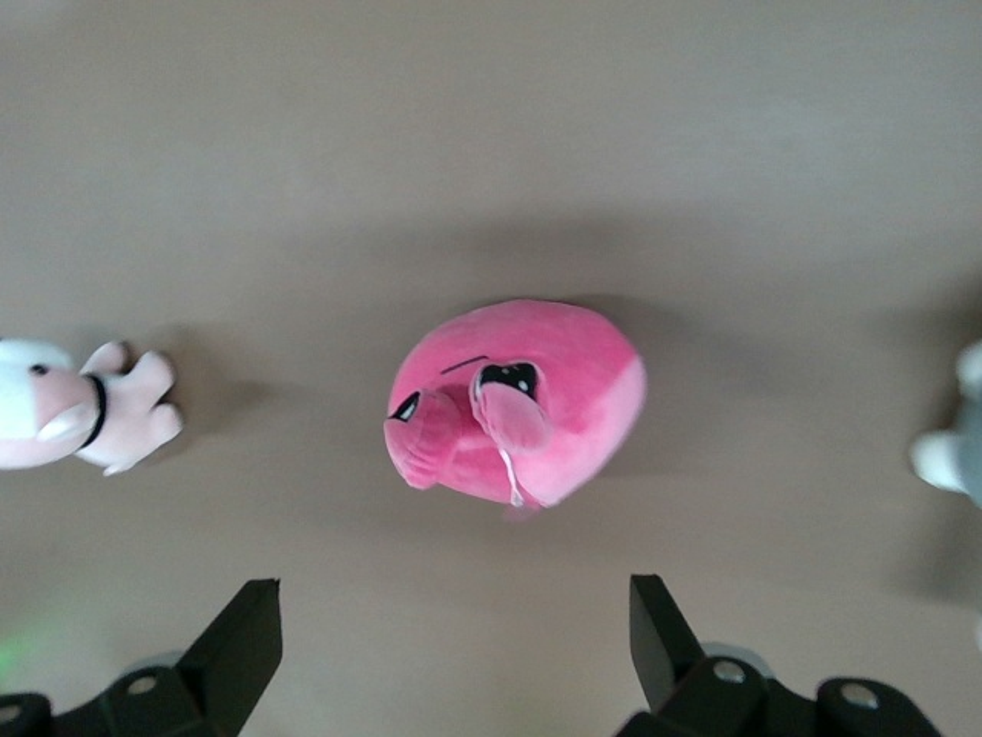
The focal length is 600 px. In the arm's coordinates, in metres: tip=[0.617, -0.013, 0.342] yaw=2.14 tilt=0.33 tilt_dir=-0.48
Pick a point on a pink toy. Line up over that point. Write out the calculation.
Pink toy: pixel (513, 403)
Going straight down, the gripper lands at: (572, 376)
Offset right in the image ≈ -0.022 m
Offset up in the image ≈ 0.000 m
Image right, in the arm's axes = (cos(yaw), sin(yaw)) = (cos(2.14), sin(2.14)) = (-0.539, 0.842)
Image up, in the arm's axes = (-sin(yaw), cos(yaw)) = (-0.842, -0.539)
Move = offset right * image right + offset up * image up = -0.022 * (-0.539, 0.842) + 0.000 * (-0.842, -0.539) = (0.012, -0.019) m
New position = tip + move = (0.617, -0.013) + (0.012, -0.019) = (0.629, -0.032) m
Length of the move = sqrt(0.012^2 + (-0.019)^2) = 0.022 m
Lined up before the move (within 0.02 m)? 0.022 >= 0.02, so no
